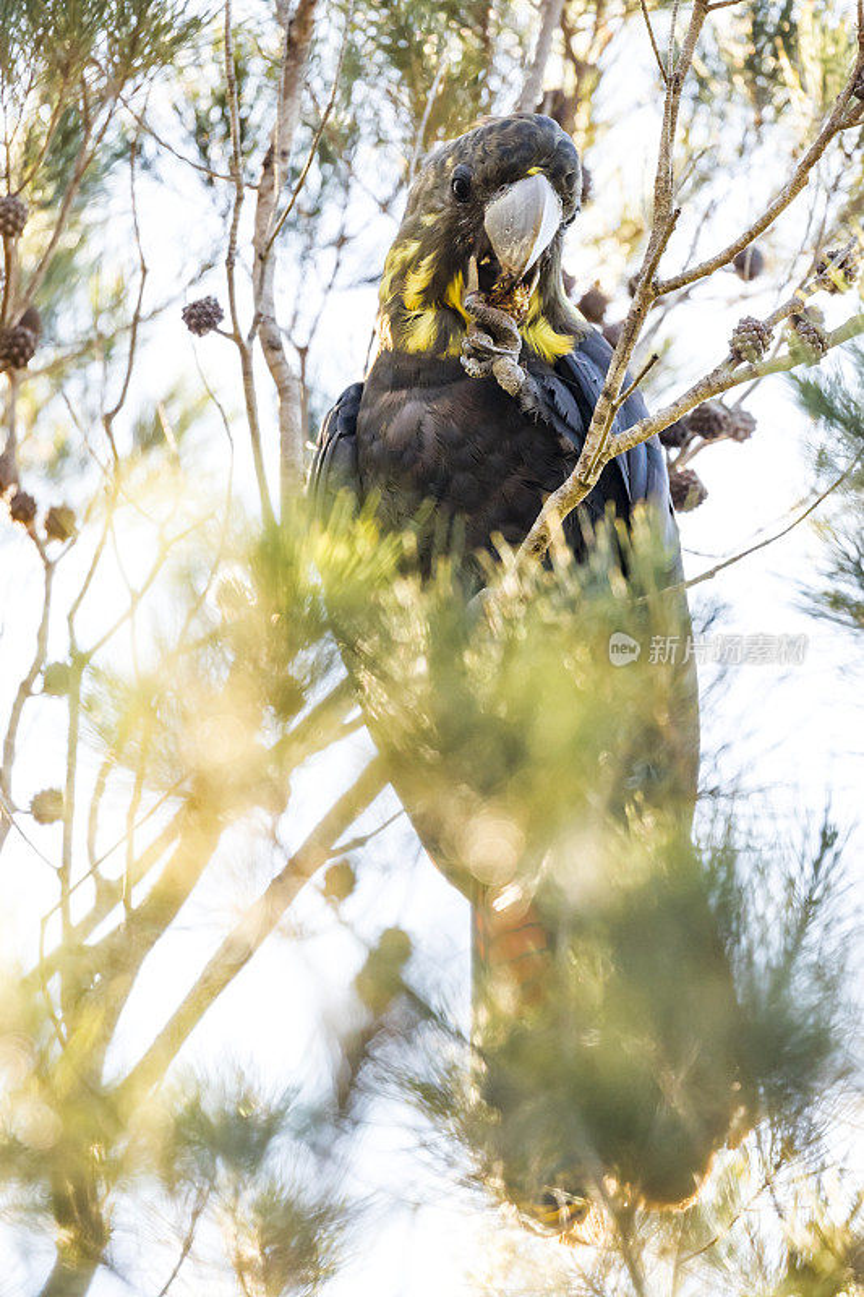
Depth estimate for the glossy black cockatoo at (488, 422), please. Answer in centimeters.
74.2 cm
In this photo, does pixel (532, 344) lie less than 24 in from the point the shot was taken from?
no
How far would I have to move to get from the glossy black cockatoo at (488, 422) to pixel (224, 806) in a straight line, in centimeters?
30.1 cm
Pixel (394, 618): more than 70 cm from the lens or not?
no
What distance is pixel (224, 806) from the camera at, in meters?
0.486 m
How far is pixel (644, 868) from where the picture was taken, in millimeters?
462 mm
